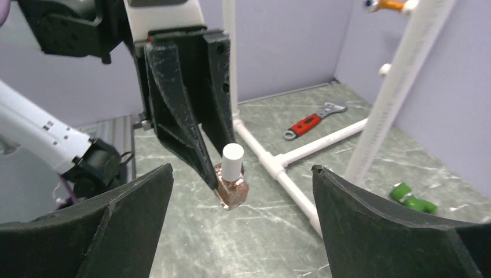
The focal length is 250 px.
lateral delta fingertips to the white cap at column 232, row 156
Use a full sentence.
To line the gripper up with the white cap at column 232, row 156, it needs to move 0.7 centimeters to the left.

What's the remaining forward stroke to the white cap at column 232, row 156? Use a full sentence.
The fingertips would come level with the white cap at column 232, row 156 after a forward move of 2.6 centimeters.

